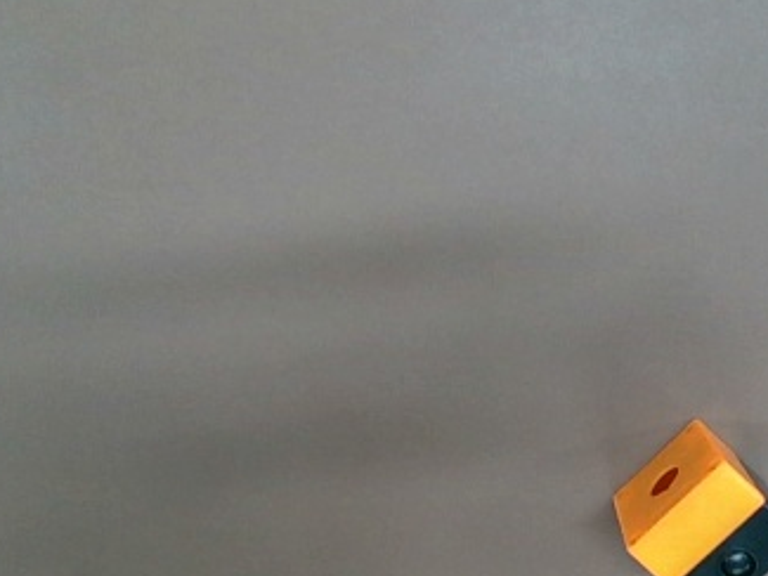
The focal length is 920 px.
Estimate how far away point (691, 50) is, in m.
0.489
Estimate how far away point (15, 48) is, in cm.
49.1
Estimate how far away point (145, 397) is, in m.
0.543
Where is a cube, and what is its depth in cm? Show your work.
Pixel: (700, 520)
Opposite edges: (650, 572), (752, 476)
Apparent size = √((752 − 650)² + (572 − 476)²) = 140 px
Actual size ≈ 7.4 cm
Distance from the camera = focal length × actual size / apparent size = 920 × 7.4 / 140 = 48.6 cm
